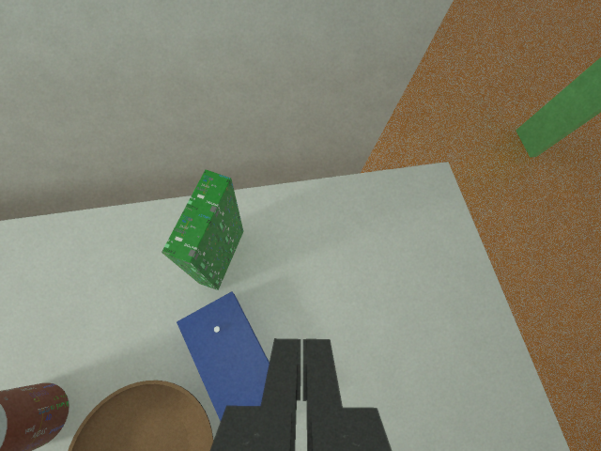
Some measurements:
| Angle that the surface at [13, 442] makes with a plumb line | 0° |
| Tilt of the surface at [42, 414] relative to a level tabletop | 90° |
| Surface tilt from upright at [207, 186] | 90° |
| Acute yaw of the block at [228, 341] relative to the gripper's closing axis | 59° |
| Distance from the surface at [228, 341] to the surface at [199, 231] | 7 inches |
